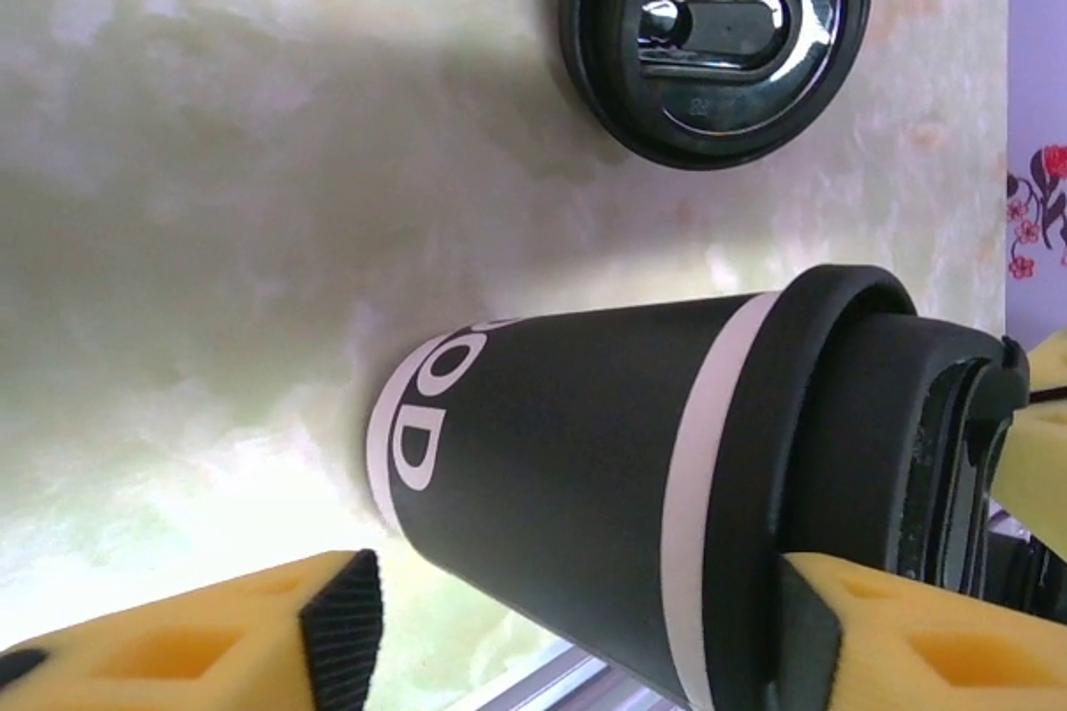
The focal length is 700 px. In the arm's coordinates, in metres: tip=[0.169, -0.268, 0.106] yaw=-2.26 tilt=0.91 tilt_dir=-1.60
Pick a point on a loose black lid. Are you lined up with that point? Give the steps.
Loose black lid: at (715, 27)
Spot straight below the gripper: (287, 447)
Gap right in the image ≈ 0.092 m
Gap up in the image ≈ 0.111 m
Image right, in the arm's axes = (cos(yaw), sin(yaw)) = (cos(-2.26), sin(-2.26)) = (-0.636, -0.772)
Image up, in the arm's axes = (-sin(yaw), cos(yaw)) = (0.772, -0.636)
Move = gap right * image right + gap up * image up = 0.092 * (-0.636, -0.772) + 0.111 * (0.772, -0.636) = (0.027, -0.142) m
Goal = tip + move = (0.169, -0.268) + (0.027, -0.142) = (0.196, -0.410) m
Length of the move = sqrt(0.027^2 + (-0.142)^2) = 0.145 m
Lined up (within 0.02 m)? 0.145 >= 0.02, so no
